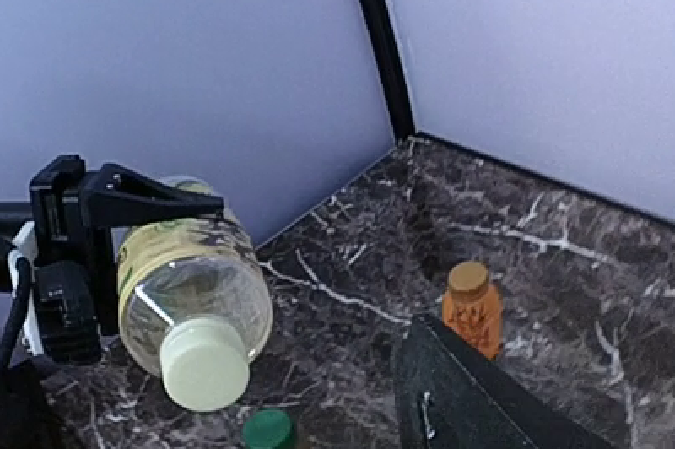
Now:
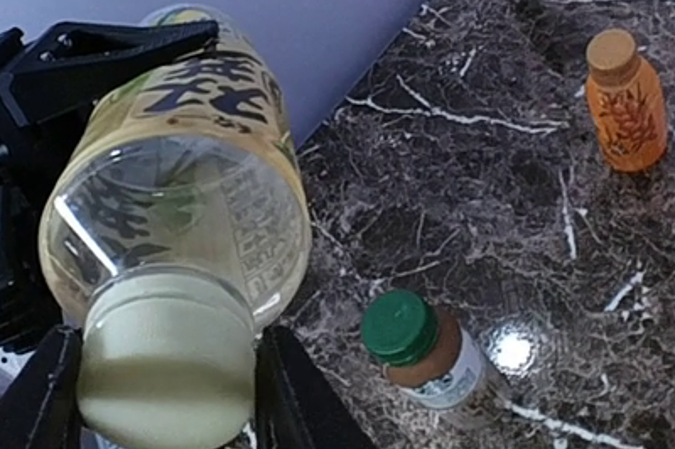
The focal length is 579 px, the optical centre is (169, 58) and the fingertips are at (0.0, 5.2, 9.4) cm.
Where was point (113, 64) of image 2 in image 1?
[159, 207]
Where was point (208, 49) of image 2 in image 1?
[219, 216]
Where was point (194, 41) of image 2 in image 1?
[210, 208]
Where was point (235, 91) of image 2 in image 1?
[241, 246]
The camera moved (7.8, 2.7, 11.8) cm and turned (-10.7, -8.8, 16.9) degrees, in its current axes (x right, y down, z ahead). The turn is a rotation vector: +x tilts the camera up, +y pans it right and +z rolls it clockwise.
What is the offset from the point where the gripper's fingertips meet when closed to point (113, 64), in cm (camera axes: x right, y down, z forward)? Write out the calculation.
In image 1: (159, 207)
Lens distortion: small
With the camera's turn undone = (159, 207) rotated by (10.7, 8.8, -16.9) degrees = (274, 82)
Parallax in x = 274 - 113 = 161 px
Pixels from centre = 274 - 169 = 105 px
Depth = (focal length × move right - pixels from centre × move ahead) / parallax = (579 × 7.8 - 105 × 11.8) / 161 = (4516.2 - 1239) / 161 = 3277.2 / 161 = 20.4 cm
Right of the camera = (x - centre x) × depth / focal length = (113 - 169) × 20.4 / 579 = -2.0 cm
Down from the camera = (y - centre y) × depth / focal length = (64 - 58) × 20.4 / 579 = 0.2 cm
From the fingertips = (right, down, depth) - fingertips = (-2.0, 0.2, 20.4) - (0.0, 5.2, 9.4) = (-2.0, -5.0, 11.0) cm
Would closing now pinch that exact spot? no
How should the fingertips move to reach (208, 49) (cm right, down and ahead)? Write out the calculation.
In image 1: (219, 216)
Lens distortion: small
With the camera's turn undone = (219, 216) rotated by (10.7, 8.8, -16.9) degrees = (335, 74)
Parallax in x = 335 - 208 = 127 px
Pixels from centre = 335 - 169 = 166 px
Depth = (focal length × move right - pixels from centre × move ahead) / parallax = (579 × 7.8 - 166 × 11.8) / 127 = (4516.2 - 1958.8) / 127 = 2557.4 / 127 = 20.1 cm
Right of the camera = (x - centre x) × depth / focal length = (208 - 169) × 20.1 / 579 = 1.4 cm
Down from the camera = (y - centre y) × depth / focal length = (49 - 58) × 20.1 / 579 = -0.3 cm
From the fingertips = (right, down, depth) - fingertips = (1.4, -0.3, 20.1) - (0.0, 5.2, 9.4) = (1.4, -5.5, 10.7) cm
Would closing now pinch that exact spot? no
